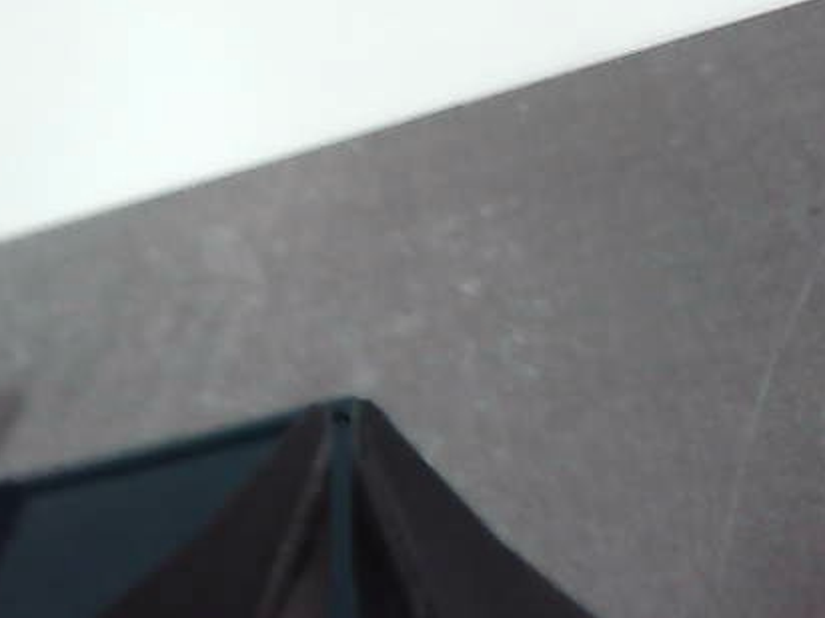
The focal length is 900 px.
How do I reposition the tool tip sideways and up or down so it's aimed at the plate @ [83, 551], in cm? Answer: 12.4 cm to the left, then 24.0 cm down
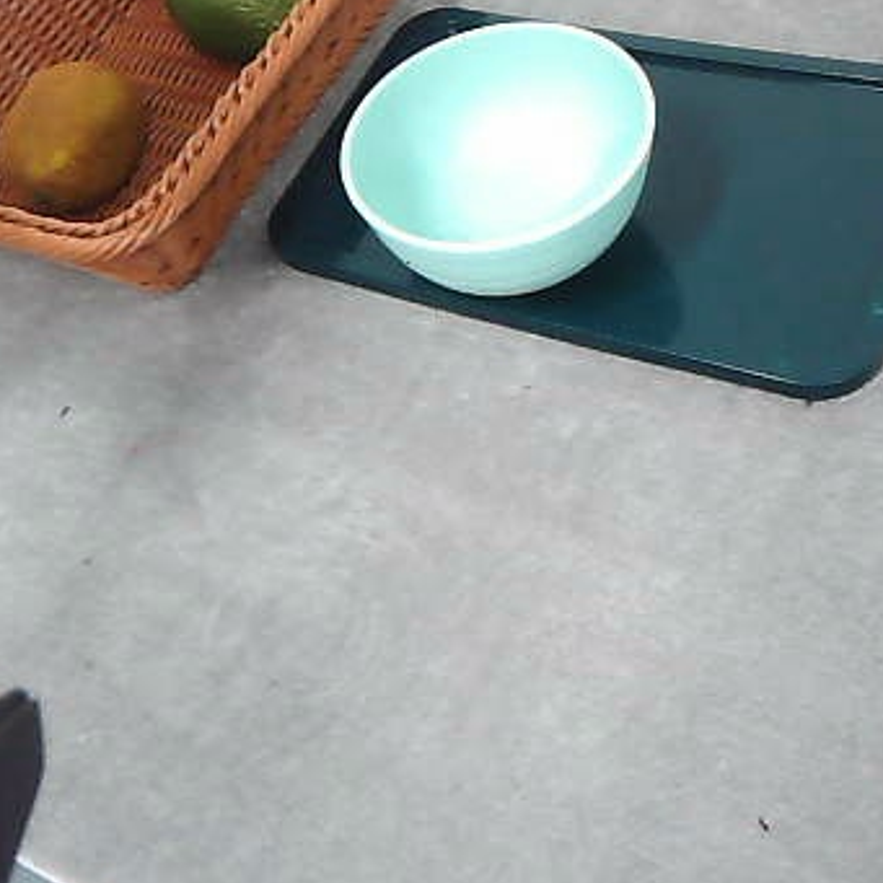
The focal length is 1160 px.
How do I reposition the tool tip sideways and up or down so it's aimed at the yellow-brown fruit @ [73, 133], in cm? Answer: 17.0 cm to the left, then 1.5 cm up
